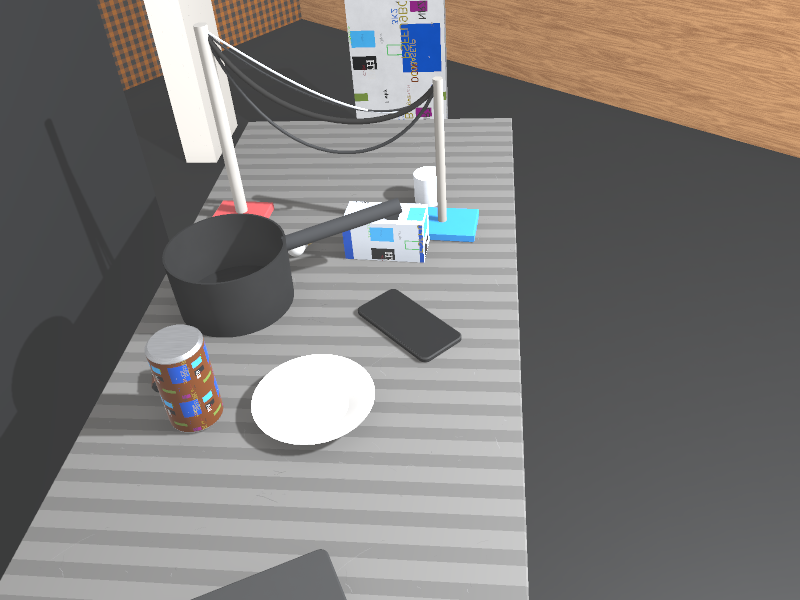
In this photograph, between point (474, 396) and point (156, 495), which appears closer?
point (156, 495)

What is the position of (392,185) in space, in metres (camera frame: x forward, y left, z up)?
(1.354, 0.013, 0.201)

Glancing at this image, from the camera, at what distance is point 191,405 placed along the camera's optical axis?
0.900 meters

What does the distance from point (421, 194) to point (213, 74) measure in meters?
0.376

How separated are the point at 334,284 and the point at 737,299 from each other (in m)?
1.591

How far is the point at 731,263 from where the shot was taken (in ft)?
7.971

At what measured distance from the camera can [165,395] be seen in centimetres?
89.4

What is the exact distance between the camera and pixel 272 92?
366.5cm

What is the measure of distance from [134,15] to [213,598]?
3.533 metres

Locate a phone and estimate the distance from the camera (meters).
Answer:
[409,325], 1.048 meters

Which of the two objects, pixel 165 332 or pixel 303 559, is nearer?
pixel 303 559

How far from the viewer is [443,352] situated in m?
1.012

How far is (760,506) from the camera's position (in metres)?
1.738

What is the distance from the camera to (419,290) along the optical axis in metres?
1.119

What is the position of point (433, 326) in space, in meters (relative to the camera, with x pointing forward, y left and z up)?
(1.043, -0.045, -0.036)

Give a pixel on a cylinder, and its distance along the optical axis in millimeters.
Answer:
[425,186], 1267 millimeters

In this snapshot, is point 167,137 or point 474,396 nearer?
point 474,396

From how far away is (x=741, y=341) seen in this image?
2.154m

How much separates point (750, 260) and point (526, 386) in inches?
36.18
